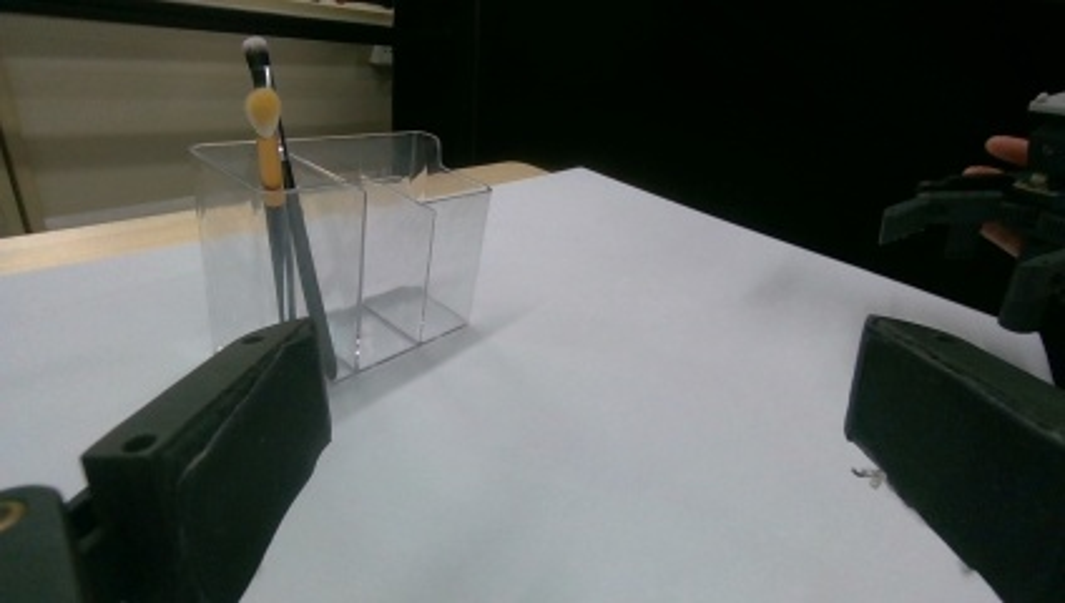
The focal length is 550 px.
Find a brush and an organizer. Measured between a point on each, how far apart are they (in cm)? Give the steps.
Brush: pixel (264, 104), depth ≈ 16.3 cm
Organizer: pixel (390, 212), depth ≈ 23.9 cm
Gap across the image ≈ 2.7 cm
Depth gap = 23.9 - 16.3 = 7.6 cm
Distance = √(gap across the image² + depth gap²) = √(2.7² + 7.6²) = 8.1 cm
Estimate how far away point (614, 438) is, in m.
0.266
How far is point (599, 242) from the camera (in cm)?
49.2
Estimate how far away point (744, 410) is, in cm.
30.7
